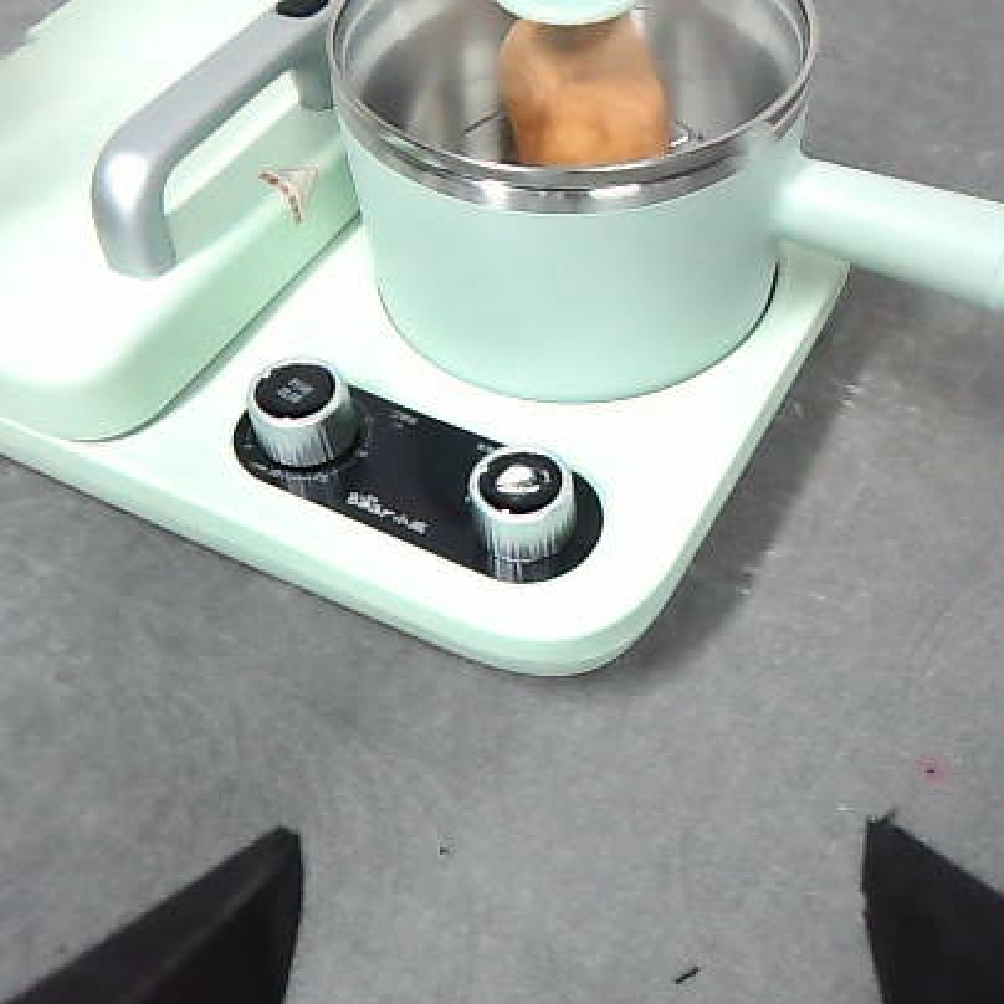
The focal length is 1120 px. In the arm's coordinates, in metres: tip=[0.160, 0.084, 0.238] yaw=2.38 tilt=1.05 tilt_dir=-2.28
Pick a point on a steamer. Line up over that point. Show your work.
Steamer: at (570, 284)
Going straight down, the gripper lands: below the picture
Error right in the picture ≈ -0.013 m
Error up in the picture ≈ 0.241 m
Picture right, in the arm's axes = (cos(yaw), sin(yaw)) = (cos(2.38), sin(2.38)) = (-0.724, 0.690)
Picture up, in the arm's axes = (-sin(yaw), cos(yaw)) = (-0.690, -0.724)
Move = error right * picture right + error up * picture up = -0.013 * (-0.724, 0.690) + 0.241 * (-0.690, -0.724) = (-0.157, -0.183) m
New position = tip + move = (0.160, 0.084) + (-0.157, -0.183) = (0.003, -0.099) m
Distance to move = sqrt((-0.157)^2 + (-0.183)^2) = 0.241 m
Already lined up (within 0.02 m)? 0.241 >= 0.02, so no
